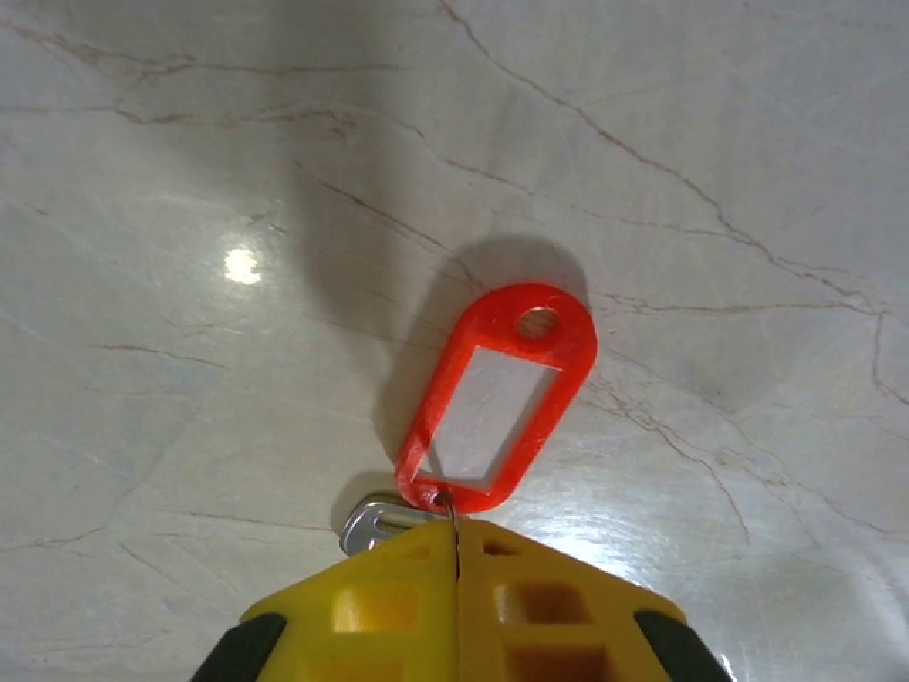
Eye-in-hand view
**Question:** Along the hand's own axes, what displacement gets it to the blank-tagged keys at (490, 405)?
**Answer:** right: 0.2in; up: 0.9in; forward: 0.4in

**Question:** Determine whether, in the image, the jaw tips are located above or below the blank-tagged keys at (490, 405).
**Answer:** below

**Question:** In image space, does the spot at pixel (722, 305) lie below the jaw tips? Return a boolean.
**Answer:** false

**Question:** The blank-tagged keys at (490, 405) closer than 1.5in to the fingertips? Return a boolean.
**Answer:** true

